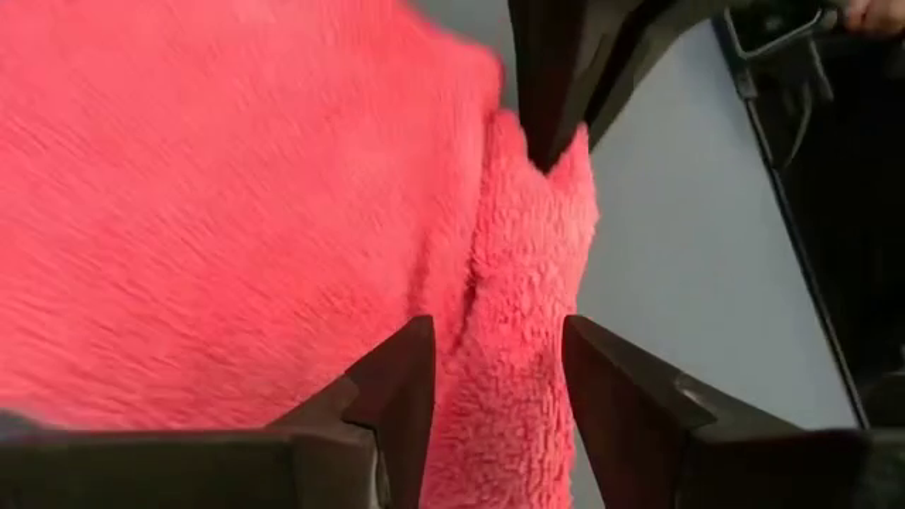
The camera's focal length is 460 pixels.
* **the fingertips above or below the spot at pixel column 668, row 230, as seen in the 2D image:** below
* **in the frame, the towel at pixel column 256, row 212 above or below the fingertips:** above
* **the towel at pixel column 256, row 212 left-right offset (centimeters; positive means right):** -6.3
